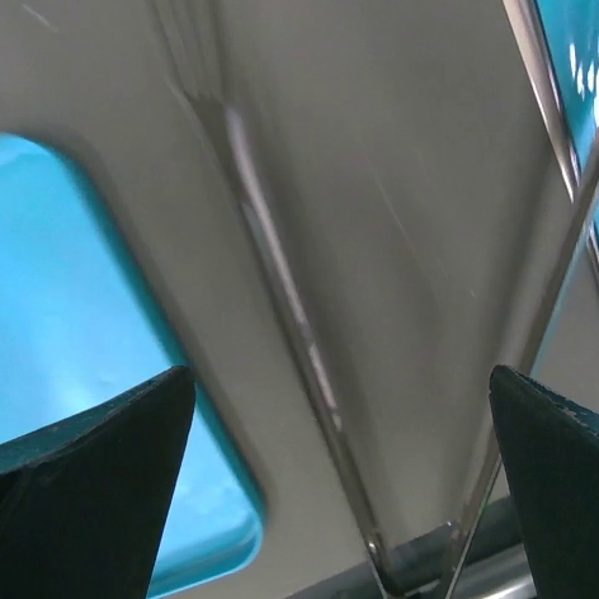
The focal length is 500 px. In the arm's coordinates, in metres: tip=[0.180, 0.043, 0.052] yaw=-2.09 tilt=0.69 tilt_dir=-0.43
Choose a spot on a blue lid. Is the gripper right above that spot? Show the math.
Blue lid: at (56, 322)
Spot straight below the gripper: (350, 343)
Gap right in the image: about -0.113 m
Gap up in the image: about 0.006 m
Image right, in the arm's axes = (cos(yaw), sin(yaw)) = (cos(-2.09), sin(-2.09)) = (-0.496, -0.868)
Image up, in the arm's axes = (-sin(yaw), cos(yaw)) = (0.868, -0.496)
Move = gap right * image right + gap up * image up = -0.113 * (-0.496, -0.868) + 0.006 * (0.868, -0.496) = (0.061, 0.095) m
Target = tip + move = (0.180, 0.043) + (0.061, 0.095) = (0.241, 0.138) m
Distance to move = sqrt(0.061^2 + 0.095^2) = 0.113 m
Lined up (within 0.02 m)? 0.113 >= 0.02, so no
